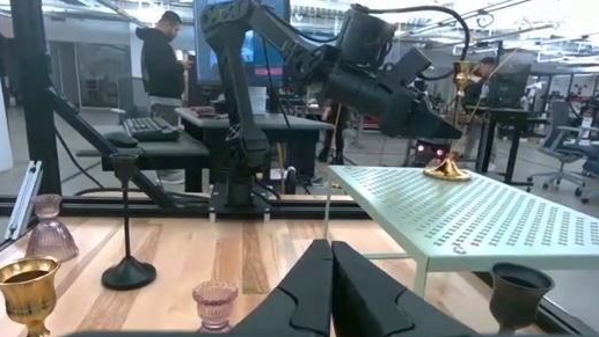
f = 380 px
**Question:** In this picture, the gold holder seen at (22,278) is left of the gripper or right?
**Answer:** Left.

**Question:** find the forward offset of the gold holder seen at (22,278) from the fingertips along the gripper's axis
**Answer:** 0.086 m.

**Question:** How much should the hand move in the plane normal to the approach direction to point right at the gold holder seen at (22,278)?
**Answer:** Left by 0.166 m, down by 0.065 m.

